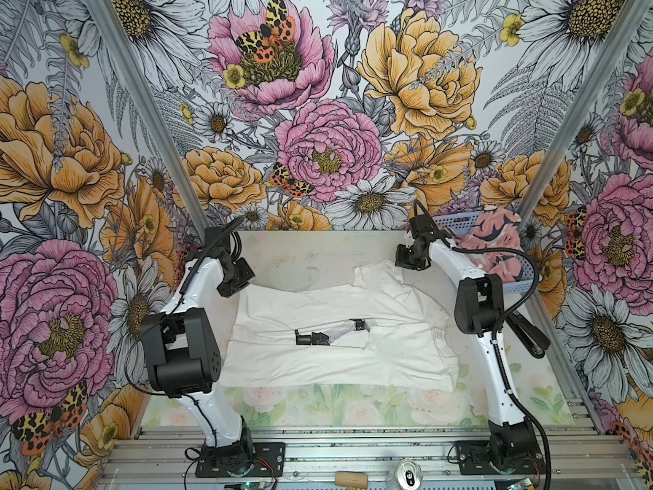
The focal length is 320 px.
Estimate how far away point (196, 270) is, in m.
0.609
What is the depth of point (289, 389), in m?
0.863
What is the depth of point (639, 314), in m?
0.743
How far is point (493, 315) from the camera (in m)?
0.710
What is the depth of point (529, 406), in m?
0.831
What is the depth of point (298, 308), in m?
1.025
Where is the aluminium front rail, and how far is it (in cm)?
(139, 458), 77.7 cm
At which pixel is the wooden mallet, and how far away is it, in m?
(355, 477), 0.716 m
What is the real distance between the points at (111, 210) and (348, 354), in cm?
70.5
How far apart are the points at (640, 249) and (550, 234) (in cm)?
33.0
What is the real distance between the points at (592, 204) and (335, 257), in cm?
78.4
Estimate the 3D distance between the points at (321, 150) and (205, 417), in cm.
79.2
